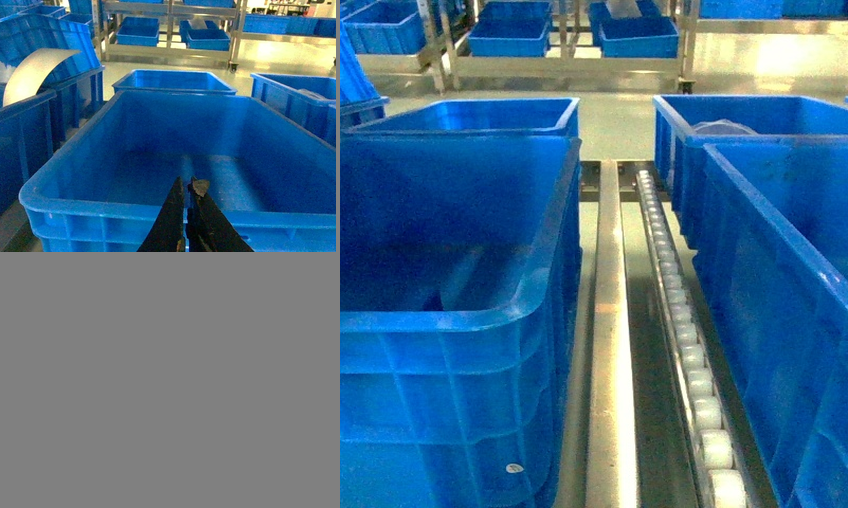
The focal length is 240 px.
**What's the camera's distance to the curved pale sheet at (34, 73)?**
19.2 inches or so.

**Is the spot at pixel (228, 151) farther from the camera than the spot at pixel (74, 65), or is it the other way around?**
The spot at pixel (74, 65) is more distant.

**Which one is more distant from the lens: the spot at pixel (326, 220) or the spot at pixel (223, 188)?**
The spot at pixel (223, 188) is deeper.

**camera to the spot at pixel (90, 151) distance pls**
The spot at pixel (90, 151) sits about 12.2 inches away.

